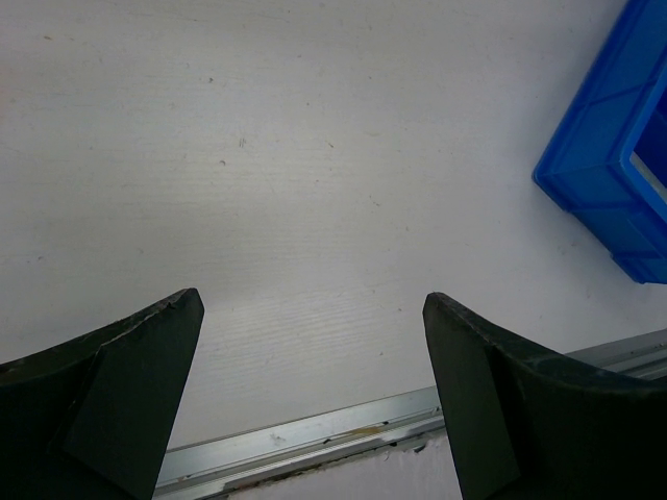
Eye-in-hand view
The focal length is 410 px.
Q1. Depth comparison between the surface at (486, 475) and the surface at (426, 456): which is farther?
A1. the surface at (426, 456)

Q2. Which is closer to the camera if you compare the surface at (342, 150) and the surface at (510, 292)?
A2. the surface at (342, 150)

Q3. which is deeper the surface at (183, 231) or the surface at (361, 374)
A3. the surface at (361, 374)

